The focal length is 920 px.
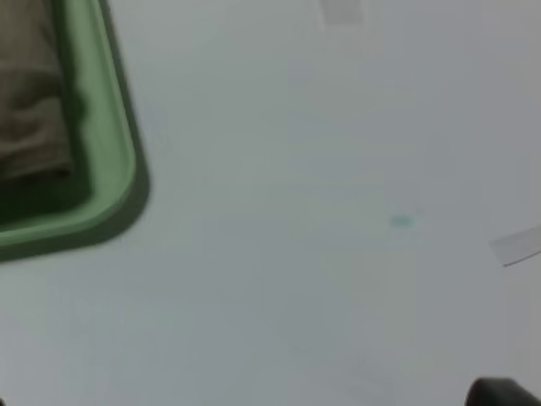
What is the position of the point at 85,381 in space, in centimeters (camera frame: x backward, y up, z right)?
(-35.6, -7.0, -7.3)

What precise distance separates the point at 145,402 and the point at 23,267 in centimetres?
8.0

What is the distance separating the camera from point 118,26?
1.510ft

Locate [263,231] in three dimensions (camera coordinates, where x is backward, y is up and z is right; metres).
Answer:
(-0.401, -0.013, -0.003)

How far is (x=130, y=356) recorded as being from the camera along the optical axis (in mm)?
363

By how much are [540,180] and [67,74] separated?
0.224 meters

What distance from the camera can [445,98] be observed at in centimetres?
44.9

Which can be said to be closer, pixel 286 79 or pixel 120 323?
pixel 120 323

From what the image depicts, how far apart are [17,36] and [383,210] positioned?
17.6 centimetres

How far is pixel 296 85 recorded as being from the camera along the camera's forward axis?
44.7 cm

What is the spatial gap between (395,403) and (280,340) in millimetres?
51

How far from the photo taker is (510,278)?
1.305ft

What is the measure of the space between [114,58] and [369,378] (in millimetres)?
199

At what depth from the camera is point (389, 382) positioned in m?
0.368

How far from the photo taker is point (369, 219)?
40.8 cm

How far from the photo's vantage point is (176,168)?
41.6 centimetres

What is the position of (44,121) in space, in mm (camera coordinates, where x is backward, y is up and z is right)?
(-378, 34, -94)

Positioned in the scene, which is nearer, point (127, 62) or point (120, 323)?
point (120, 323)

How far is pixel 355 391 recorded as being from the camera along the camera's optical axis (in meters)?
0.364

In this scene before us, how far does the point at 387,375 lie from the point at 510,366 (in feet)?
0.161
